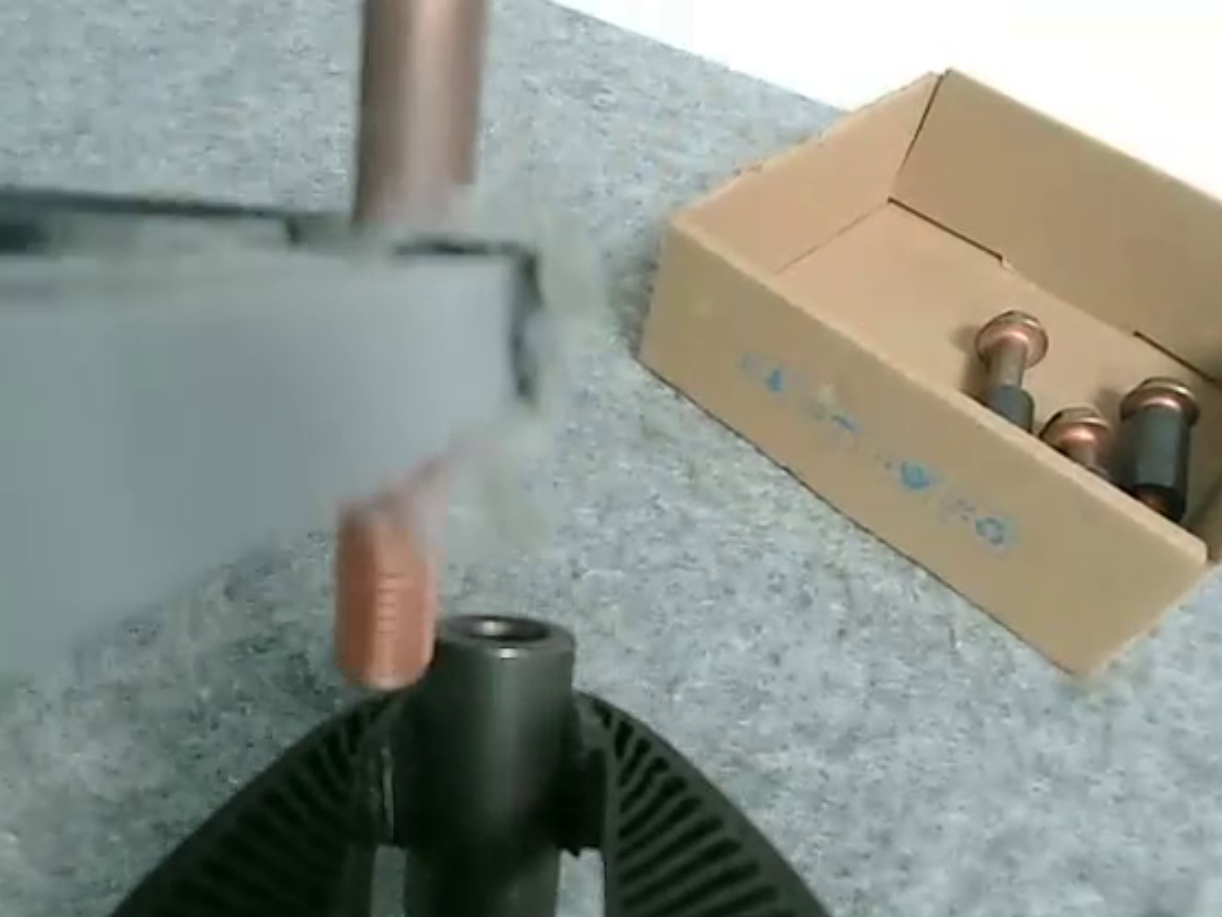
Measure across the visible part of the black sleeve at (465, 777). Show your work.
True size ~ 2.3 cm
Opposite edges: (388, 763), (572, 797)
Apparent size = sqrt((572 - 388)**2 + (797 - 763)**2) = 187 px
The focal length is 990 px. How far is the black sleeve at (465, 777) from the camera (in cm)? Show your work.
Depth = focal length * true size / apparent size = 990 * 2.3 / 187 = 12.2 cm
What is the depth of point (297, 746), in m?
0.109
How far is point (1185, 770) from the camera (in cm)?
23.5
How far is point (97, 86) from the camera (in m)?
0.369
